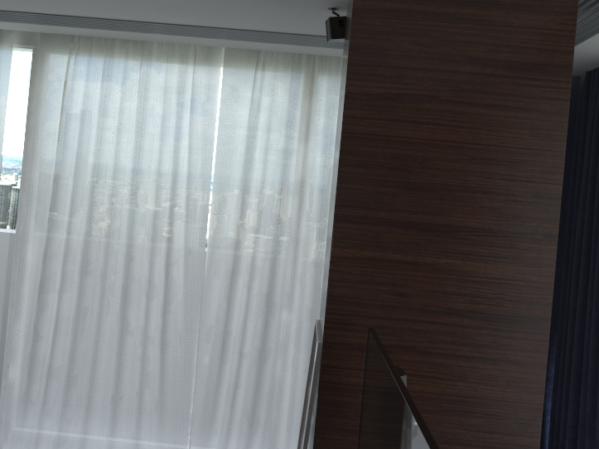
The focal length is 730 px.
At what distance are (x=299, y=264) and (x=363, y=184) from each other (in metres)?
1.76

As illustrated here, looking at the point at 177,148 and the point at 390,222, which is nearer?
the point at 390,222

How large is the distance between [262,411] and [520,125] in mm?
2480

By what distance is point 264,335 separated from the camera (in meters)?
4.30

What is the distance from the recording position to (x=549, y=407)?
436cm

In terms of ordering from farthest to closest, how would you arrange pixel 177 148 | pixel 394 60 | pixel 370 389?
pixel 177 148
pixel 394 60
pixel 370 389

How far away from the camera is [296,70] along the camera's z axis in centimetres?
426

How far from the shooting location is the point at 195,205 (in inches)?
171

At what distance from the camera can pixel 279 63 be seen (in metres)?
4.29

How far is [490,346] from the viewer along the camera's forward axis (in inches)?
104

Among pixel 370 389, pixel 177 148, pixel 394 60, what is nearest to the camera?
pixel 370 389

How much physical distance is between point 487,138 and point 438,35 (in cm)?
41

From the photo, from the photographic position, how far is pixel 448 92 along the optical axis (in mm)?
2612

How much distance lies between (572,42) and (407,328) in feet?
3.84

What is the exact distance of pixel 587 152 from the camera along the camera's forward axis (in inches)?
157

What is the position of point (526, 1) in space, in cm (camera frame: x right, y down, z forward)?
(81, -79, 260)

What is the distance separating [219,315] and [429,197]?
6.80 ft

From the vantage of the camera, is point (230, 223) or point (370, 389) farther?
point (230, 223)

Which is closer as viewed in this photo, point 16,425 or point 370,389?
point 370,389

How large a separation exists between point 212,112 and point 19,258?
1.50 m

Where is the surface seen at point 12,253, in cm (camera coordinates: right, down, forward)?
(-178, 18, 449)

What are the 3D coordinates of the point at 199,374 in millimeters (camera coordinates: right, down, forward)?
(-594, 882, 4352)

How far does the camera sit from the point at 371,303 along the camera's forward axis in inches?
104
